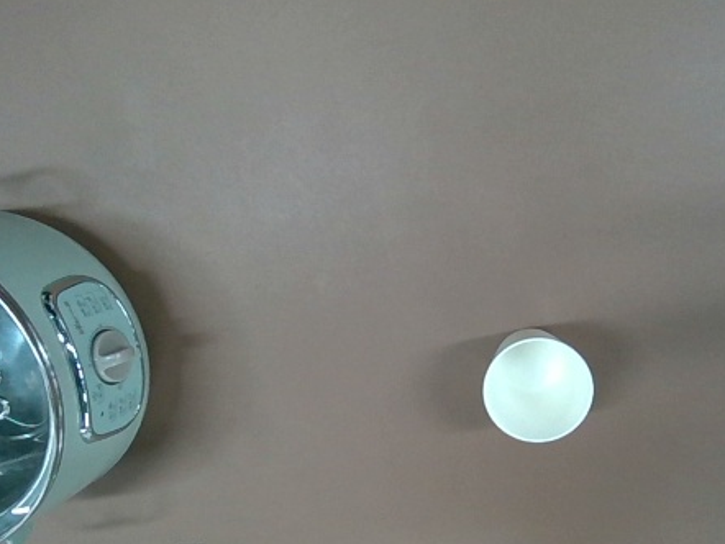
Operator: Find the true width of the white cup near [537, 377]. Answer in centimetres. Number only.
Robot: 7.7
